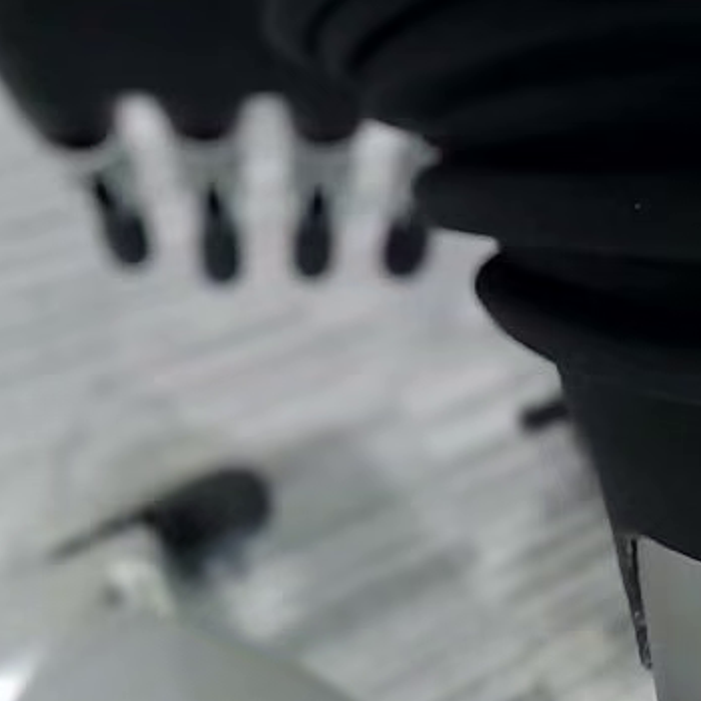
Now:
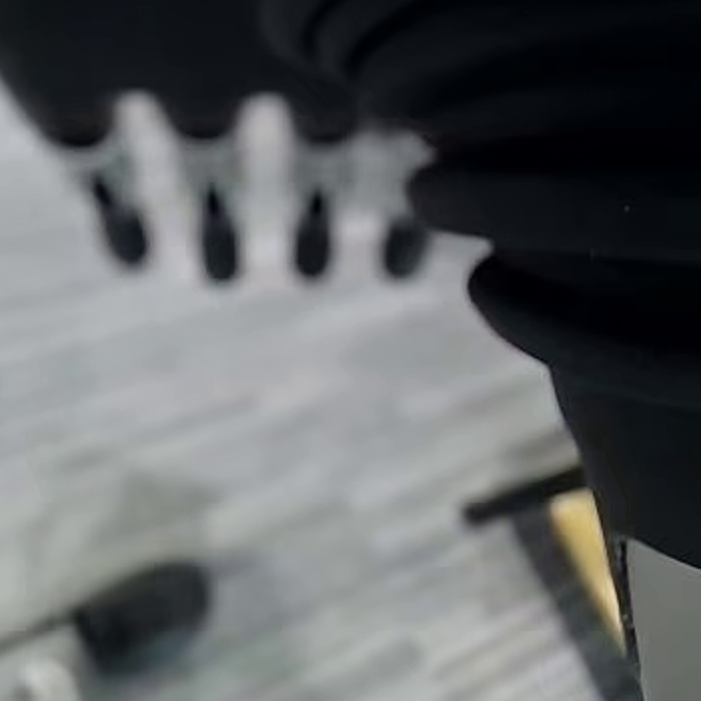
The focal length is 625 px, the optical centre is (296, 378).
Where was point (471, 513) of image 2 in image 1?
[529, 418]
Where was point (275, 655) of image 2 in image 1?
[337, 554]
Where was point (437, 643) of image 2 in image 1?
[497, 542]
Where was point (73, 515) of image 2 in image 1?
[130, 421]
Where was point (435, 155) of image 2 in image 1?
on the gripper
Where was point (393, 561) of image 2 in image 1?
[450, 463]
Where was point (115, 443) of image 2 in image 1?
[167, 351]
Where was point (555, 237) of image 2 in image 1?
on the gripper
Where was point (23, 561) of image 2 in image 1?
[85, 466]
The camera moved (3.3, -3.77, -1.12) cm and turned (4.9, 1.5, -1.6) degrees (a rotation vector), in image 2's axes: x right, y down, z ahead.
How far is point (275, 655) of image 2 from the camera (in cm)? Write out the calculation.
Same point in image 1: (337, 554)
Lens distortion: small
Corrected for the turn = (337, 554) rotated by (-4.9, -1.5, 1.6) degrees = (316, 614)
Parallax in x = 316 - 275 = 41 px
Pixels from centre = 316 - 296 = 20 px
Depth = (focal length * move right - pixels from centre * move ahead) / parallax = (625 * 3.3 - 20 * (-1.12)) / 41 = (2062.5 - (-22.4)) / 41 = 2084.9 / 41 = 50.9 cm
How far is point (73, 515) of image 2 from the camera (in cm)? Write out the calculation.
Same point in image 1: (130, 421)
Lens distortion: small
Corrected for the turn = (130, 421) rotated by (-4.9, -1.5, 1.6) degrees = (109, 471)
Parallax in y = 471 - 515 = -44 px
Pixels from centre = 471 - 378 = 93 px
Depth = (focal length * move down - pixels from centre * move ahead) / parallax = (625 * (-3.77) - 93 * (-1.12)) / (-44) = (-2356.25 - (-104.16)) / (-44) = -2252.09 / (-44) = 51.2 cm
